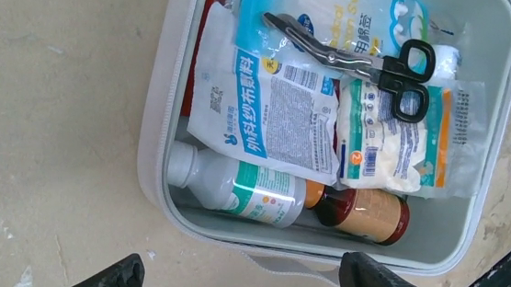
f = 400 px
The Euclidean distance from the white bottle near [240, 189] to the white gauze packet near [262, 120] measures 4.7 centimetres.
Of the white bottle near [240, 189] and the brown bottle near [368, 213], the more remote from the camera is the brown bottle.
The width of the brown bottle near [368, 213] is 3.5 centimetres.
